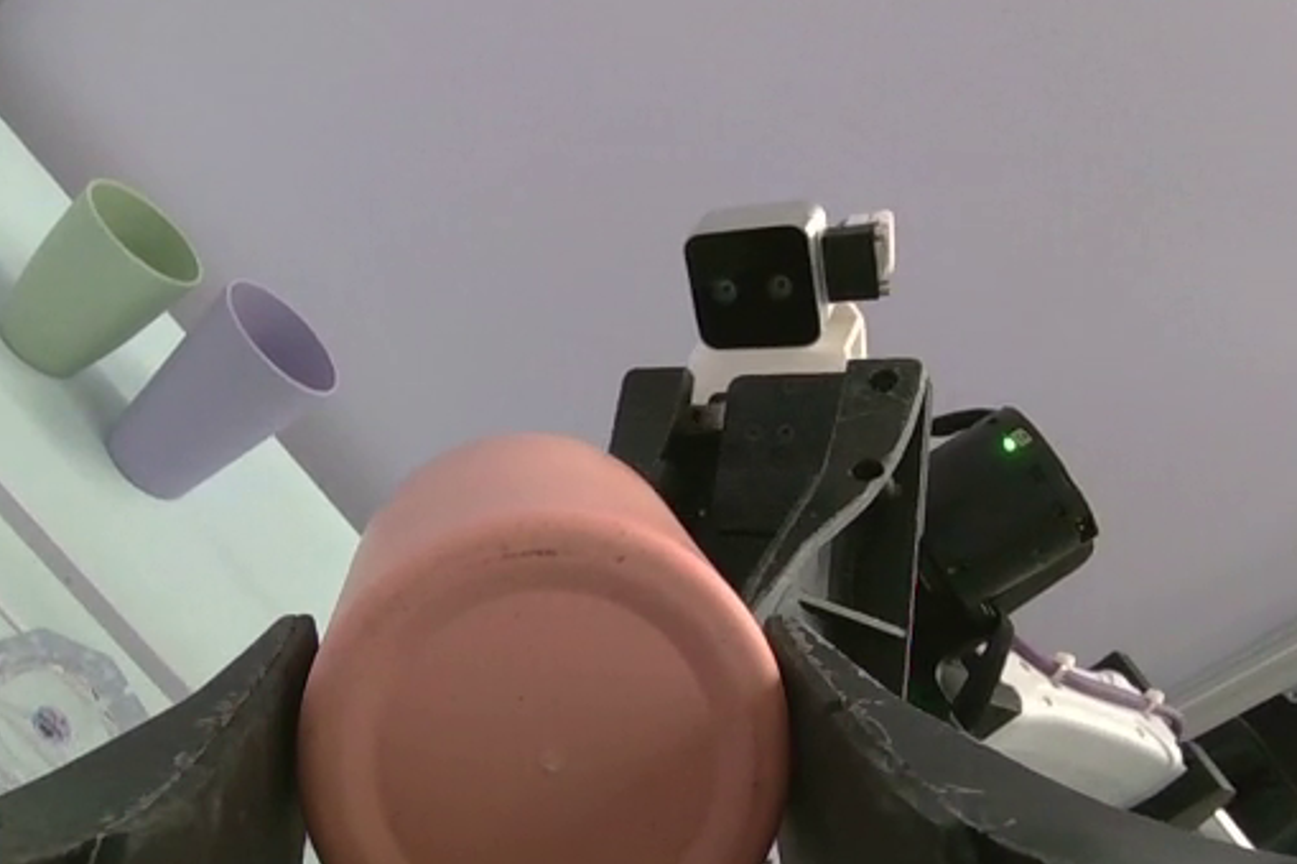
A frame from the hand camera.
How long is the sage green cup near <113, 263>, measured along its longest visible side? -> 120 mm
